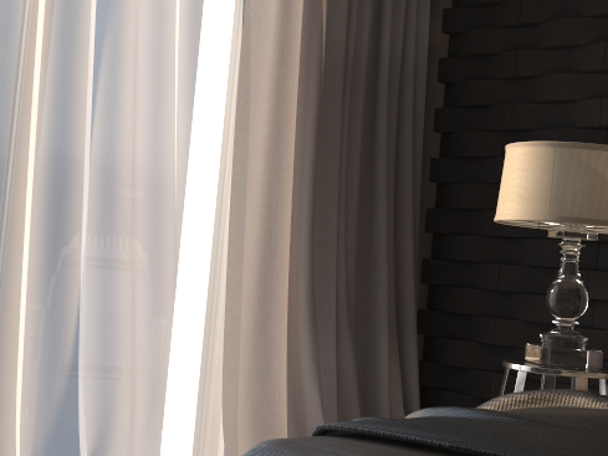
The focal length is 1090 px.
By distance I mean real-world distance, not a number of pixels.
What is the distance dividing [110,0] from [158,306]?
3.07 feet

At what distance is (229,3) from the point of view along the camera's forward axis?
3.67 meters

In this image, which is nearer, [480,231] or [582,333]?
[582,333]

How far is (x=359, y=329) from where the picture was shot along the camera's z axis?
4.10 m

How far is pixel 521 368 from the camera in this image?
3033 millimetres

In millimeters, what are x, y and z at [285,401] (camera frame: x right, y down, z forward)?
(-59, 588, 3743)

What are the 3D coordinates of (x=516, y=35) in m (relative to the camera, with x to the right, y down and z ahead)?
(0.80, -0.73, 4.05)

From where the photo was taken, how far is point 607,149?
9.70 ft

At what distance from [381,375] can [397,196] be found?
719 millimetres

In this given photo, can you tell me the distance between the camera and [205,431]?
3.68 meters

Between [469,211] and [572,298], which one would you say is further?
[469,211]

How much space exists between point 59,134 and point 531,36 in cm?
178

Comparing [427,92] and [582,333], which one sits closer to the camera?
[582,333]

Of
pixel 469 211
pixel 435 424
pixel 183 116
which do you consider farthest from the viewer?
pixel 469 211

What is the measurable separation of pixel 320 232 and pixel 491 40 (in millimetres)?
998

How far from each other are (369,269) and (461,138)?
62cm

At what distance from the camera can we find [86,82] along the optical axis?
10.4 ft

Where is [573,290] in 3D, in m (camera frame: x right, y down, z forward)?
(0.78, 0.18, 3.10)

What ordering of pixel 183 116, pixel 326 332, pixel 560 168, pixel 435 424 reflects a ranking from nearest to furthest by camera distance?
pixel 435 424 → pixel 560 168 → pixel 183 116 → pixel 326 332

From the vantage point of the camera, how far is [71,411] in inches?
126

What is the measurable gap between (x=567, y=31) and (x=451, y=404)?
144 centimetres

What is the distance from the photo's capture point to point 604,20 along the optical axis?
374 cm

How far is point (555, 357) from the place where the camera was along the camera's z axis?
305 cm
